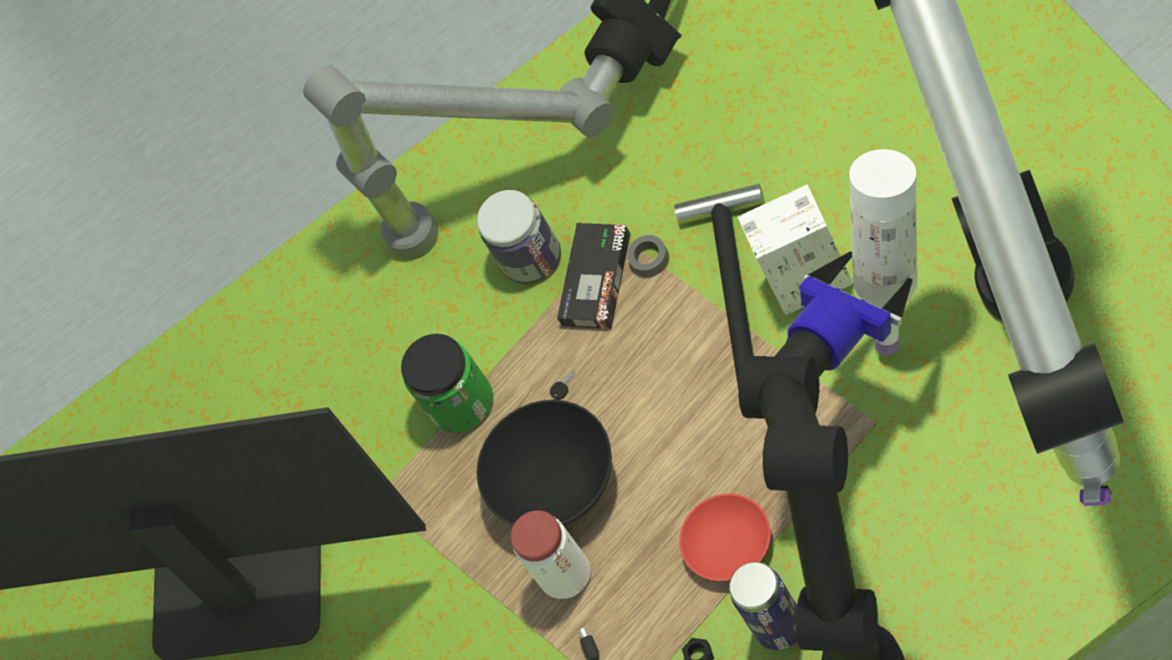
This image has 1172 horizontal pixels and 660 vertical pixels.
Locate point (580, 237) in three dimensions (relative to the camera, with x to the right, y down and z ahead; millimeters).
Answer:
(-7, -117, 4330)

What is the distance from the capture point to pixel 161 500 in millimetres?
4018

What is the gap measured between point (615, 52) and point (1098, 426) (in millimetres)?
965

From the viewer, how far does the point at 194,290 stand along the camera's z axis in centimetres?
559.6

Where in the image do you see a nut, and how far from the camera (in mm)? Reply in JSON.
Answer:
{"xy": [696, 645], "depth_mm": 4063}

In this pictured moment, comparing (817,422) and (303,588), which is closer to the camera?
(817,422)

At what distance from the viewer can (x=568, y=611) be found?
413.7 centimetres

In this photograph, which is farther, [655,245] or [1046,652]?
[655,245]

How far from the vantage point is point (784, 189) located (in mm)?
4308

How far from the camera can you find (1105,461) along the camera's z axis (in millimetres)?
3701

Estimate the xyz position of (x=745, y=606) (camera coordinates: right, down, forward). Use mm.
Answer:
(183, 317, 3926)

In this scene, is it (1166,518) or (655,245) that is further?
(655,245)

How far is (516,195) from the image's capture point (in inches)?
168.29

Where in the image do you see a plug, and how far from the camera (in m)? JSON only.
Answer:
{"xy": [588, 645], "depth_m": 4.092}

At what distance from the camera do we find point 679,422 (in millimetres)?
4206

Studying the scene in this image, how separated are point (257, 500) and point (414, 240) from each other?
507 millimetres

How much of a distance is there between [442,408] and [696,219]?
1.327 ft

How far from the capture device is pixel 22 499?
4005 mm

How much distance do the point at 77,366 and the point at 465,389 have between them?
5.079 feet
